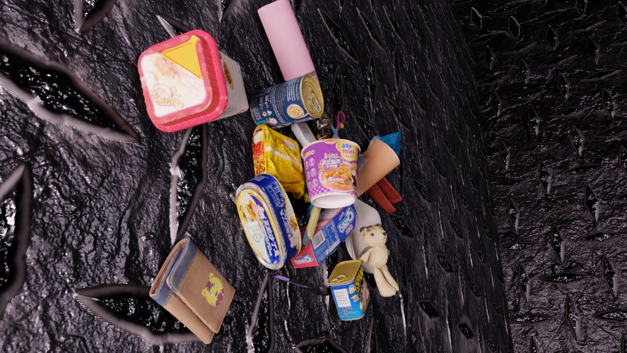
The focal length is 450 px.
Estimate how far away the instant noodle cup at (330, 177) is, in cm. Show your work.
Edges: (330, 138), (330, 208)
True span across the view ≈ 12.5 cm
Apparent span = 208 − 138 = 70 px
Depth = focal length × true span / apparent span = 450 × 12.5 / 70 = 80.4 cm
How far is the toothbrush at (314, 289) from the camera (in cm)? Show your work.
Edges: (270, 275), (330, 291)
True span across the view ≈ 11.3 cm
Apparent span = √((330 − 270)² + (291 − 275)²) = 62 px
Depth = focal length × true span / apparent span = 450 × 11.3 / 62 = 82.0 cm
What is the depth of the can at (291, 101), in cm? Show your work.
Edges: (252, 116), (322, 93)
True span across the view ≈ 13.1 cm
Apparent span = √((322 − 252)² + (116 − 93)²) = 74 px
Depth = focal length × true span / apparent span = 450 × 13.1 / 74 = 79.7 cm
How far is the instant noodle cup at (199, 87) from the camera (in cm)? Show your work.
Edges: (143, 93), (239, 66)
True span across the view ≈ 13.8 cm
Apparent span = √((239 − 143)² + (93 − 66)²) = 100 px
Depth = focal length × true span / apparent span = 450 × 13.8 / 100 = 62.1 cm
